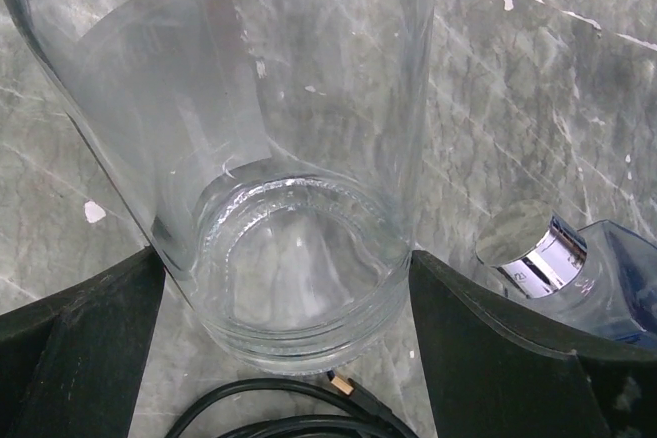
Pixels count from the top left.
Give the depth of the blue bottle at pixel (591, 276) relative to the camera.
0.160 m
Operator check: the blue bottle at pixel (591, 276) left or right of TCP?
right
My fingers vs the silver cap at pixel (530, 244): how far apart, left to right?
0.088 m right
